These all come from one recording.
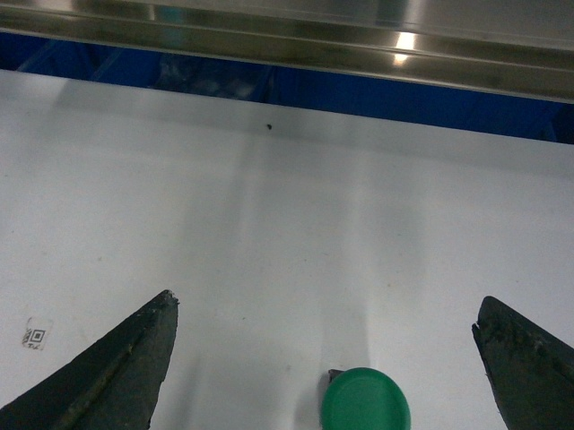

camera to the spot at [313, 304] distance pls Looks like 9.7 inches.
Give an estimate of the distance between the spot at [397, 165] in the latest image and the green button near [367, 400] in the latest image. Around 8.1 inches, point to point.
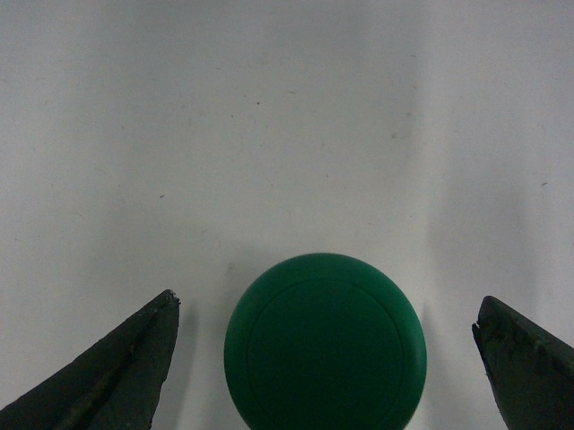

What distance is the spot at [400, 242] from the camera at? It's 5.9 inches away.
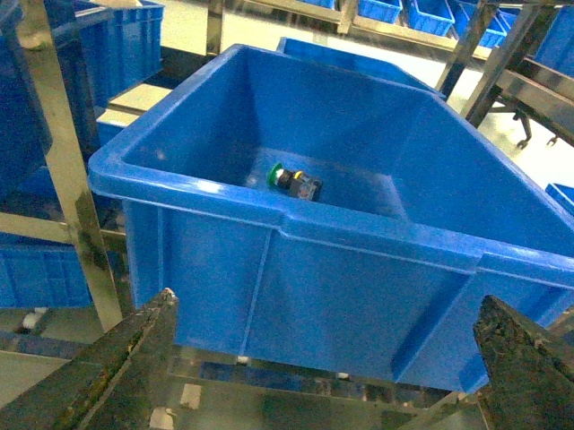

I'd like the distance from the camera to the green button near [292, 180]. About 20.7 inches.
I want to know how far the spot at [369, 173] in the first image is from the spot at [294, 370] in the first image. Somewhere around 6.6 inches.
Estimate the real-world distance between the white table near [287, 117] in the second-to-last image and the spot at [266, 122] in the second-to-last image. About 0.4 inches.
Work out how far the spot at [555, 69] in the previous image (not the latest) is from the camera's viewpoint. 6.6 inches or so.
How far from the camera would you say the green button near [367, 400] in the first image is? Looks like 6.1 inches.
